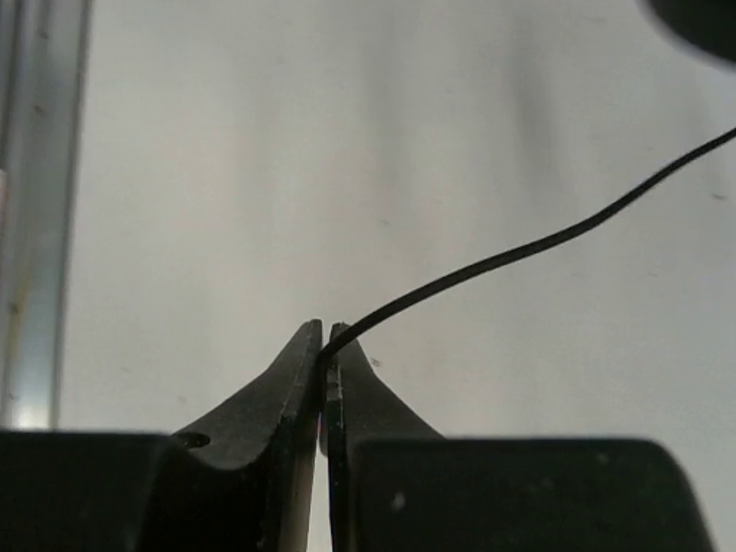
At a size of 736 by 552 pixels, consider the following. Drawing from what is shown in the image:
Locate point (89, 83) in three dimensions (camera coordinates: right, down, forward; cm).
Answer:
(-18.8, -13.0, 37.7)

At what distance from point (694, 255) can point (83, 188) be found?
0.456 meters

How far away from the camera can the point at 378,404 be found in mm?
91

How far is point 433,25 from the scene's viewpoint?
460 millimetres

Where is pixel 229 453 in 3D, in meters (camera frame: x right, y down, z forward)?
(-0.010, 0.012, 0.039)

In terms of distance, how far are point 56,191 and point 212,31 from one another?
0.161m

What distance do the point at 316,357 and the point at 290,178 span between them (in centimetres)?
29.1

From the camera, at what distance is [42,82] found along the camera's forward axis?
0.375 m

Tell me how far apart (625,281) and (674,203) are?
0.089 m

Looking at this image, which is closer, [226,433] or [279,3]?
[226,433]

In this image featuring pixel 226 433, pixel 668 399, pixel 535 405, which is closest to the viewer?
pixel 226 433

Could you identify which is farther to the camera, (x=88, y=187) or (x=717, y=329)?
(x=717, y=329)

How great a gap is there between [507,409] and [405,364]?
0.251 feet

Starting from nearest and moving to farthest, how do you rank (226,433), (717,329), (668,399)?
(226,433), (668,399), (717,329)

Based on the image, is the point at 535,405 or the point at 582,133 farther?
the point at 582,133

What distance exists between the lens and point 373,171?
16.19 inches

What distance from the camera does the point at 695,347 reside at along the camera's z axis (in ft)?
1.435

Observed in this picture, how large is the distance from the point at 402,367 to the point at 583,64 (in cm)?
30.8

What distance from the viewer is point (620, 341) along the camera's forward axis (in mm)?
423

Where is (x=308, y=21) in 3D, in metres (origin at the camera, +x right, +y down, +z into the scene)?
(-0.046, -0.195, 0.432)

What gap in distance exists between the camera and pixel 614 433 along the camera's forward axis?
0.402 metres

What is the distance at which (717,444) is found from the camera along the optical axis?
1.376 feet

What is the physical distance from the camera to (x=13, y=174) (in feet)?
1.157
